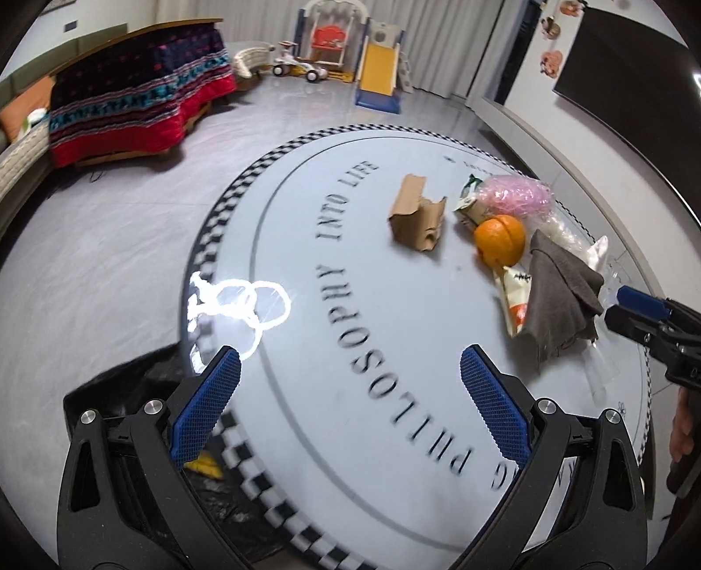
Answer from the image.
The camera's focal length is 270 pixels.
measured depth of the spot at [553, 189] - 1.22m
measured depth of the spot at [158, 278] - 0.64m
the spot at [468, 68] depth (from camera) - 2.50m
